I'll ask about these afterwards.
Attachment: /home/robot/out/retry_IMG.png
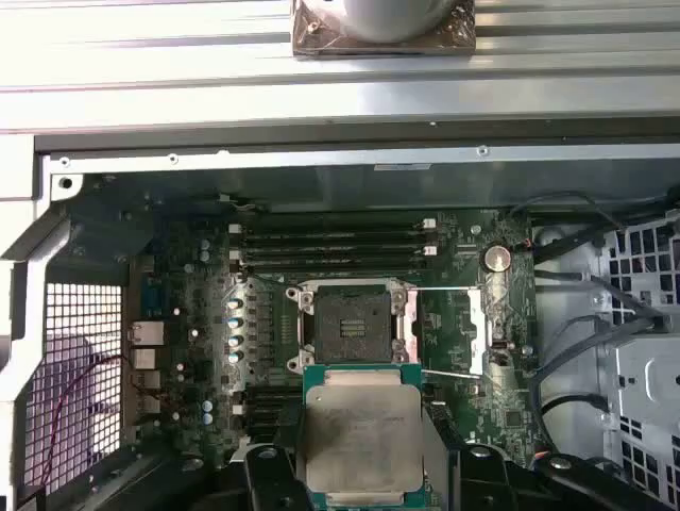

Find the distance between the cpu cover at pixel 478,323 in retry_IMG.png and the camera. About 32.6 cm
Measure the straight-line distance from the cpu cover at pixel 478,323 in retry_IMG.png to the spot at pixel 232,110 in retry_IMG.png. About 27.3 cm
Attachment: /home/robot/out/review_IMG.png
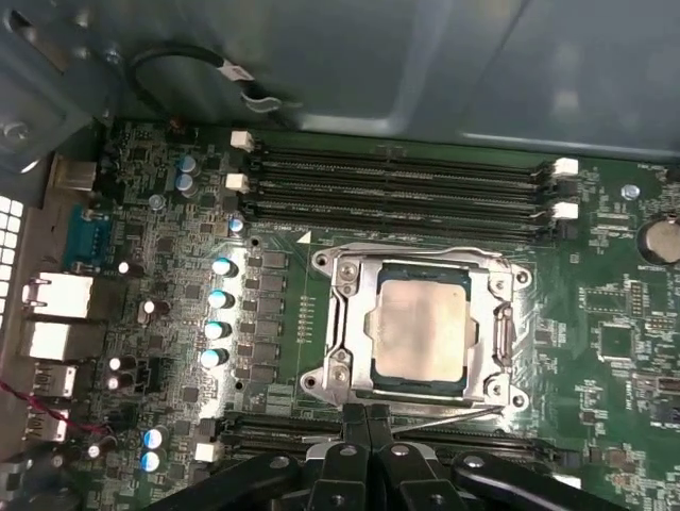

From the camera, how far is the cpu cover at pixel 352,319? About 18.8 cm
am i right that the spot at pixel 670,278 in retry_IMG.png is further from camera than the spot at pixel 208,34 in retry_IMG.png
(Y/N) N
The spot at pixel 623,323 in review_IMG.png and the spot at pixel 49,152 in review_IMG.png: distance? About 26.4 cm
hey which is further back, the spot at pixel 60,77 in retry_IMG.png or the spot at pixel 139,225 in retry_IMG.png The spot at pixel 60,77 in retry_IMG.png
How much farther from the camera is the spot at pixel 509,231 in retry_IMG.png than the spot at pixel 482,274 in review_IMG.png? 14.0 cm
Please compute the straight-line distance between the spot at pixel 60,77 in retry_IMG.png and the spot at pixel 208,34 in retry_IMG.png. About 13.6 cm
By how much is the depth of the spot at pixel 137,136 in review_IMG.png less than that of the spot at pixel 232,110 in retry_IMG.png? 16.0 cm
